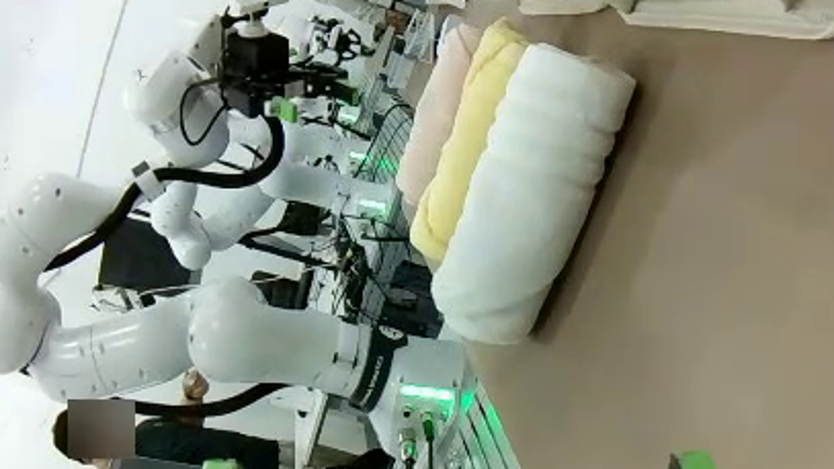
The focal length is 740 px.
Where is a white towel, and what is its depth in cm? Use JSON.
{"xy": [531, 197], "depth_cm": 48.7}
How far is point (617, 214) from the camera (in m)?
0.480
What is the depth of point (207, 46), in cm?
85.9
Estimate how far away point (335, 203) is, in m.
2.128
